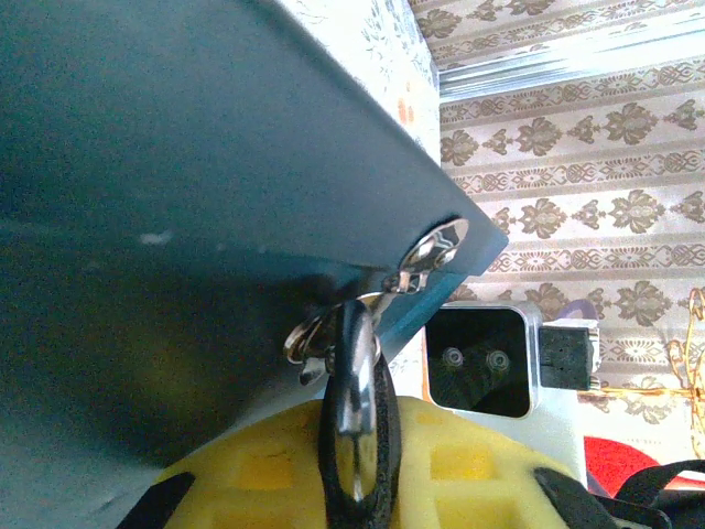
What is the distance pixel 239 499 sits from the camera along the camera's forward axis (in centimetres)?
5.9

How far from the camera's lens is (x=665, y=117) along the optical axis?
65.5 cm

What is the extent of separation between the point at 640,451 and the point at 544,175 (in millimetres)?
430

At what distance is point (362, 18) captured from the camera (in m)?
0.43

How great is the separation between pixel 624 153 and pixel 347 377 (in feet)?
2.52

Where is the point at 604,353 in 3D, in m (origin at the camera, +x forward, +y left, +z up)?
(0.652, -0.380, -0.135)

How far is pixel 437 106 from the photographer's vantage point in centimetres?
72.9

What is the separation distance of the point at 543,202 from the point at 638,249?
157 millimetres

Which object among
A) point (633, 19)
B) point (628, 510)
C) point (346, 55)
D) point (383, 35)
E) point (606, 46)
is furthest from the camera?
point (606, 46)

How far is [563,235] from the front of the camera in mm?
695

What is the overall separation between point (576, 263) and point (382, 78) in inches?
17.19

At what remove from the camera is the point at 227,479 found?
0.207 feet

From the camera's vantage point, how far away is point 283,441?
0.07 meters

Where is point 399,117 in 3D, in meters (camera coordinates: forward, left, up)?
(0.523, -0.053, 0.181)

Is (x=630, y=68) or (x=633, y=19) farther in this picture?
(x=630, y=68)

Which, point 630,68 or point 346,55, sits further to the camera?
point 630,68

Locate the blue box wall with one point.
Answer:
[199, 165]

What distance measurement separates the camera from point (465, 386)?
17.2 centimetres
